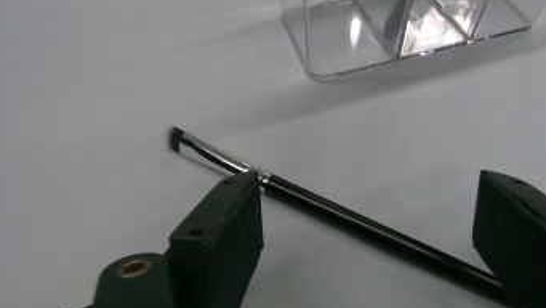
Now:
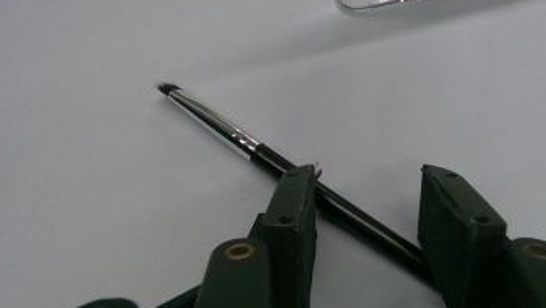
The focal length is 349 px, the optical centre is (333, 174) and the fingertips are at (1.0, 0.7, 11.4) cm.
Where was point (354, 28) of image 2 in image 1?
[322, 94]
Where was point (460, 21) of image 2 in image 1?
[421, 86]
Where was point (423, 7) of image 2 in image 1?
[386, 73]
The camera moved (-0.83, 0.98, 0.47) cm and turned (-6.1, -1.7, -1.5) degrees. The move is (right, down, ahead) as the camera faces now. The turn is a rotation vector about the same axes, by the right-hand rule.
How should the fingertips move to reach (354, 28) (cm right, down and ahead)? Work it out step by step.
Match in image 1: (322, 94)
Lens distortion: small
With the camera's turn undone = (322, 94) rotated by (6.1, 1.7, 1.5) degrees = (335, 54)
Shift in y = 54 − 28 = 26 px
Pixels from centre = 54 − 174 = -120 px
Depth = (focal length × move down − pixels from centre × move ahead) / shift = (349 × 0.98 − (-120) × 0.47) / 26 = (342.02 − (-56.4)) / 26 = 398.42 / 26 = 15.3 cm
Right of the camera = (x − centre x) × depth / focal length = (354 − 333) × 15.3 / 349 = 0.9 cm
Down from the camera = (y − centre y) × depth / focal length = (28 − 174) × 15.3 / 349 = -6.4 cm
Offset = (right, down, depth) − fingertips = (0.9, -6.4, 15.3) − (1.0, 0.7, 11.4) = (-0.1, -7.1, 3.9) cm
Between the fingers? no
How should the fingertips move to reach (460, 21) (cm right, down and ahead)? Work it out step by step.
Match in image 1: (421, 86)
Lens distortion: small
With the camera's turn undone = (421, 86) rotated by (6.1, 1.7, 1.5) degrees = (438, 47)
Shift in y = 47 − 21 = 26 px
Pixels from centre = 47 − 174 = -127 px
Depth = (focal length × move down − pixels from centre × move ahead) / shift = (349 × 0.98 − (-127) × 0.47) / 26 = (342.02 − (-59.69)) / 26 = 401.71 / 26 = 15.5 cm
Right of the camera = (x − centre x) × depth / focal length = (460 − 333) × 15.5 / 349 = 5.6 cm
Down from the camera = (y − centre y) × depth / focal length = (21 − 174) × 15.5 / 349 = -6.8 cm
Offset = (right, down, depth) − fingertips = (5.6, -6.8, 15.5) − (1.0, 0.7, 11.4) = (4.6, -7.5, 4.1) cm
Between the fingers? no
